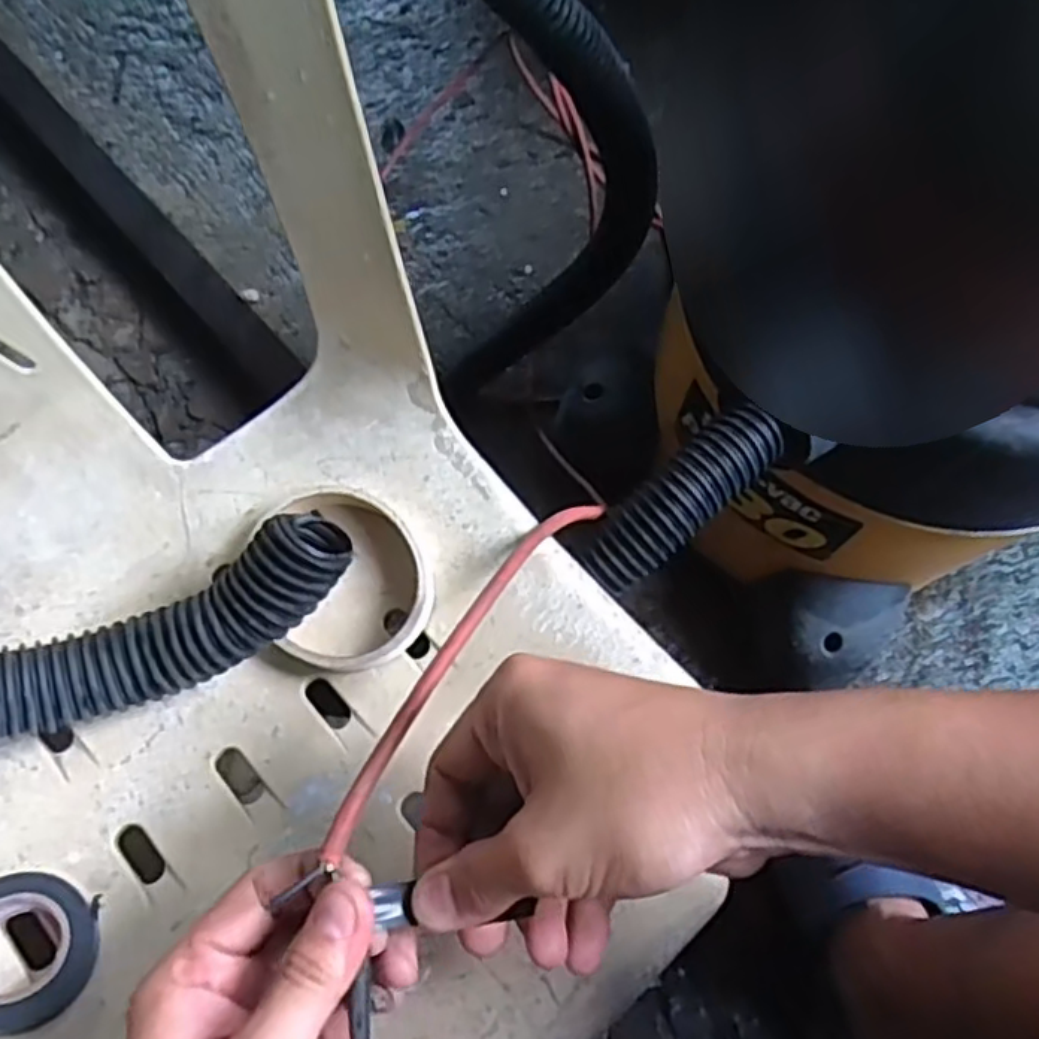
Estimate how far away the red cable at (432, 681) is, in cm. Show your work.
Edge pixels: (580, 506), (318, 857)
Actual span ≈ 19.5 cm
Span in pixels = √((580 - 318)² + (857 - 506)²) = 438 px
Focal length ≈ 860 px
Depth = focal length × actual span / span in pixels = 860 × 19.5 / 438 = 38.3 cm
